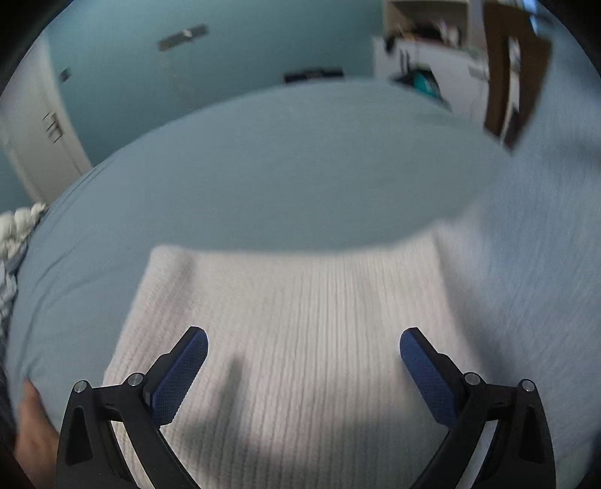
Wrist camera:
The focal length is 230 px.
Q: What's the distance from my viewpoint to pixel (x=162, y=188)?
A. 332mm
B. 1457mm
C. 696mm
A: A
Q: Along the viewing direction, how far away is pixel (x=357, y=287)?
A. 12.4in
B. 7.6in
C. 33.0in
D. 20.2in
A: B
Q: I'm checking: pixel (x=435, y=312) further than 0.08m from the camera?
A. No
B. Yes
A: B
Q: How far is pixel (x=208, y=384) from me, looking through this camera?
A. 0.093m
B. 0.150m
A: B
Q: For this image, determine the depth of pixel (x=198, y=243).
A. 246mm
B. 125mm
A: A
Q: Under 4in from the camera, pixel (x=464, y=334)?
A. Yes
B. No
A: B
